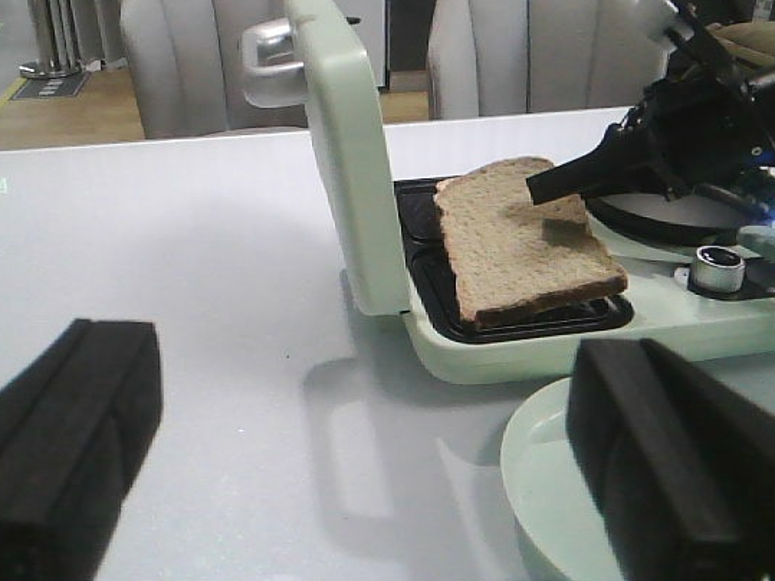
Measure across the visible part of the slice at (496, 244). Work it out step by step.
Physical size ≈ 10.9 cm
Opposite edges: (448, 258), (587, 219)
Apparent size = √((587 − 448)² + (258 − 219)²) = 144 px
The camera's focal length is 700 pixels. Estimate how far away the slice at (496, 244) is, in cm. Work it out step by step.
Distance = focal length × physical size / apparent size = 700 × 10.9 / 144 = 53.0 cm
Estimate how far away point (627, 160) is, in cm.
45.0
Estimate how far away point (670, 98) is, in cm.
43.5
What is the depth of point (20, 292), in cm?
59.9
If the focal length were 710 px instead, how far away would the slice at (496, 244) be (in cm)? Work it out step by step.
Distance = focal length × physical size / apparent size = 710 × 10.9 / 144 = 53.7 cm
